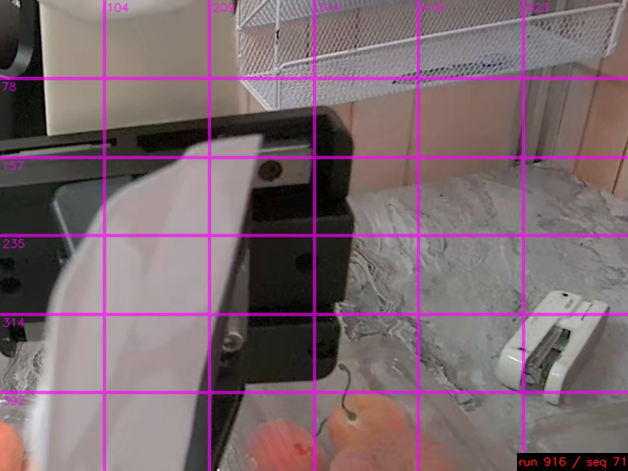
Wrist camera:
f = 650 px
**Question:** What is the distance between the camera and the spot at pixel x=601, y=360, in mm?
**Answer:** about 586 millimeters

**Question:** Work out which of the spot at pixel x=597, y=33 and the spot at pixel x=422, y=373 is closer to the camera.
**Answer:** the spot at pixel x=422, y=373

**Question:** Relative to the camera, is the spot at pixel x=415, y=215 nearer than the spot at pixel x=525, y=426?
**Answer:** no

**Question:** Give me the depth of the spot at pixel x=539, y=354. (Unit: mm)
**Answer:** about 548 millimeters

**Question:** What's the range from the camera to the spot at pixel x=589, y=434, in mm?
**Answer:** about 474 millimeters

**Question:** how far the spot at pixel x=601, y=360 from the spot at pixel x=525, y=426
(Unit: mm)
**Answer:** about 101 millimeters

